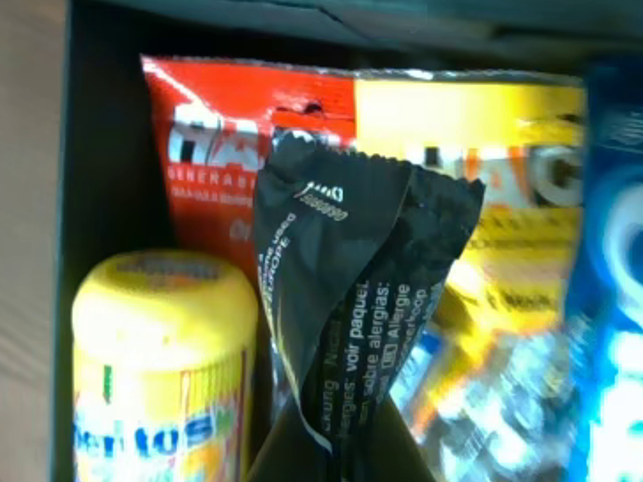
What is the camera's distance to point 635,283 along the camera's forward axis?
0.391ft

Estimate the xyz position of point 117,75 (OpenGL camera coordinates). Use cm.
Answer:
(-6.4, 5.3, -18.0)

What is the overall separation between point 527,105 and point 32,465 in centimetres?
31.3

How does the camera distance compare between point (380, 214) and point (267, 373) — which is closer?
point (380, 214)

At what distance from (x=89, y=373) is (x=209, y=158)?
78 mm

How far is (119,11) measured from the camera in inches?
6.85

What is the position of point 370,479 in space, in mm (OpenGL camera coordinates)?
(6, -27, -65)

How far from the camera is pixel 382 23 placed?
0.14 metres

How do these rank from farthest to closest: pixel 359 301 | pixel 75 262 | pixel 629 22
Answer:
pixel 75 262, pixel 629 22, pixel 359 301

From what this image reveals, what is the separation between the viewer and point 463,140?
16.2 centimetres

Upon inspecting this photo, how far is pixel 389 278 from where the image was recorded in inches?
2.83

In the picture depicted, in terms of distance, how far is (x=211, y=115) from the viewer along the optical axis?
0.20 meters

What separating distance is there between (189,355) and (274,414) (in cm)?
5.0

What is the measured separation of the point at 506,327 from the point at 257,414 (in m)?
0.09

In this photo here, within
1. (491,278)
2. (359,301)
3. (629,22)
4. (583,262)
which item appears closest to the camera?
(359,301)

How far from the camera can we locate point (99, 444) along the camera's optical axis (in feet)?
0.57

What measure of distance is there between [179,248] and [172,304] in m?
0.05

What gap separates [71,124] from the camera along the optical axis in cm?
16.9

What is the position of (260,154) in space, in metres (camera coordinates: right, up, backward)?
(-0.020, 0.029, -0.194)

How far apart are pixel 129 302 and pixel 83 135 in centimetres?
5.4

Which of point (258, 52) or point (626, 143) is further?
point (258, 52)

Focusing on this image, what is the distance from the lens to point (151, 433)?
0.553 ft

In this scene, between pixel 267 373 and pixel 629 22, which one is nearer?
pixel 629 22
